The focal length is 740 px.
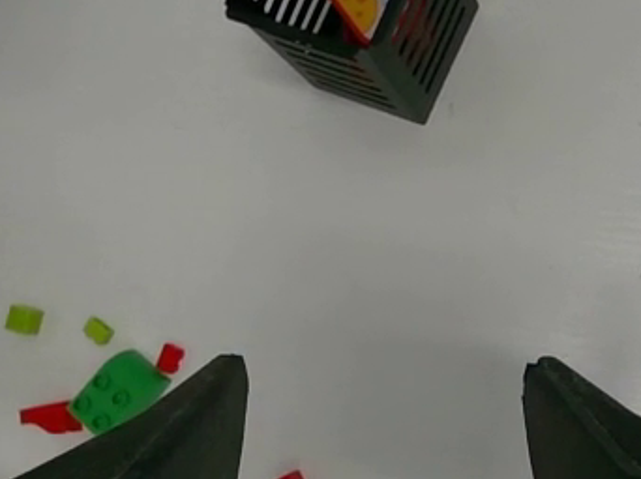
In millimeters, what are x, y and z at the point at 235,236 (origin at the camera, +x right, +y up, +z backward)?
(-49, 1, -441)

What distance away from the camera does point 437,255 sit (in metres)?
0.39

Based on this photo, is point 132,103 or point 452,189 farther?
point 132,103

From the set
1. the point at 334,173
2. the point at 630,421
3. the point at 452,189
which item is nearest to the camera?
the point at 630,421

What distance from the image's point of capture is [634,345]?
34.9cm

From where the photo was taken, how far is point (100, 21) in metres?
0.50

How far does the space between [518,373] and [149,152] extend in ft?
0.86

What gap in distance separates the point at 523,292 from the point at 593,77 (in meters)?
0.12

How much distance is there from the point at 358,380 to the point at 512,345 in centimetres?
8.6

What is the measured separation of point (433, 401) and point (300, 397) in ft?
0.25

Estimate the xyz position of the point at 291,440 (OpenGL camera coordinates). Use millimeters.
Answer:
(-16, -112, -409)

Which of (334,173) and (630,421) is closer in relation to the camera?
(630,421)

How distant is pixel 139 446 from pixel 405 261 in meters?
0.31

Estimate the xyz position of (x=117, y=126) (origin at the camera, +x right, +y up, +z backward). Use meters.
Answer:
(-0.128, 0.072, -0.485)

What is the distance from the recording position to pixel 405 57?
346 mm

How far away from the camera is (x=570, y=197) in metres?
0.37

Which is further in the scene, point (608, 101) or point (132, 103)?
point (132, 103)

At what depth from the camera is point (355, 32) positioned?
14.52 inches

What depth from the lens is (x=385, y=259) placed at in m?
0.40

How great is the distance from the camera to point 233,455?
13.5cm

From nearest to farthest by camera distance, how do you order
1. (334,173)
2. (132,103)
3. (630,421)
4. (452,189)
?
1. (630,421)
2. (452,189)
3. (334,173)
4. (132,103)

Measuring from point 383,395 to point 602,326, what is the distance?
0.12 meters

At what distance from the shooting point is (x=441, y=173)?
40.0cm
